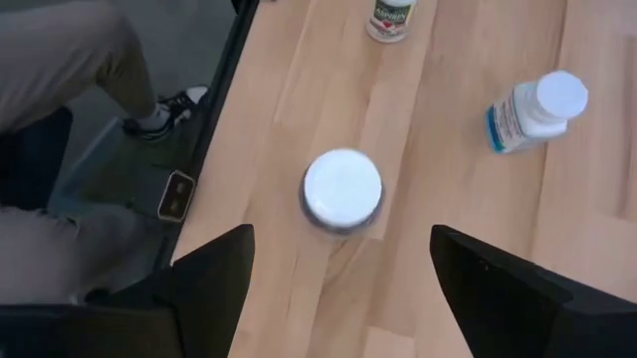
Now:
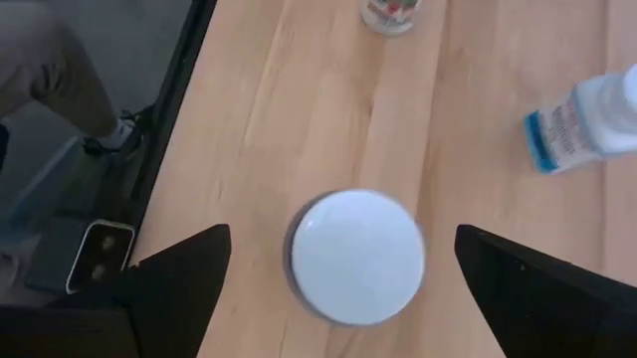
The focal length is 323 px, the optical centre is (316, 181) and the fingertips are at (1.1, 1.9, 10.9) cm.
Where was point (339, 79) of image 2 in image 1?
[346, 77]
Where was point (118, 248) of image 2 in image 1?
[185, 193]
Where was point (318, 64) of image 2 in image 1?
[330, 66]
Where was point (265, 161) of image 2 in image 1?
[288, 136]
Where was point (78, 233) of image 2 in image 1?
[164, 178]
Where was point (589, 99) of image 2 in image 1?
[520, 98]
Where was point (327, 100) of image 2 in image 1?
[336, 93]
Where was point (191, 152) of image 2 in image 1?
[235, 128]
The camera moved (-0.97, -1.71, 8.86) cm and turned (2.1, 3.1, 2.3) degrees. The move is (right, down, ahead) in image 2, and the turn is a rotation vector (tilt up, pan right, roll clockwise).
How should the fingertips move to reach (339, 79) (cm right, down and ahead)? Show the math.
Match in image 1: (346, 77)
Lens distortion: small
Without the rotation = (346, 77) rotated by (-2.1, -3.1, -2.3) degrees = (324, 89)
Shift in x = 324 − 339 = -15 px
Pixels from centre = 324 − 316 = 8 px
Depth = (focal length × move right − pixels from centre × move ahead) / shift = (323 × (-0.97) − 8 × 8.86) / (-15) = (-313.31 − 70.88) / (-15) = -384.19 / (-15) = 25.6 cm
Right of the camera = (x − centre x) × depth / focal length = (339 − 316) × 25.6 / 323 = 1.8 cm
Down from the camera = (y − centre y) × depth / focal length = (79 − 181) × 25.6 / 323 = -8.1 cm
Offset = (right, down, depth) − fingertips = (1.8, -8.1, 25.6) − (1.1, 1.9, 10.9) = (0.7, -10.0, 14.7) cm
Would the fingertips close on that exact spot? no
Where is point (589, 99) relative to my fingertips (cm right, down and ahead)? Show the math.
Match in image 1: (520, 98)
Lens distortion: small
Without the rotation = (520, 98) rotated by (-2.1, -3.1, -2.3) degrees = (492, 105)
Shift in x = 492 − 589 = -97 px
Pixels from centre = 492 − 316 = 176 px
Depth = (focal length × move right − pixels from centre × move ahead) / shift = (323 × (-0.97) − 176 × 8.86) / (-97) = (-313.31 − 1559.36) / (-97) = -1872.67 / (-97) = 19.3 cm
Right of the camera ≈ 16.5 cm
Down from the camera ≈ -4.9 cm
Offset = (right, down, depth) − fingertips = (16.5, -4.9, 19.3) − (1.1, 1.9, 10.9) = (15.4, -6.8, 8.4) cm
Would the fingertips close on that exact spot? no
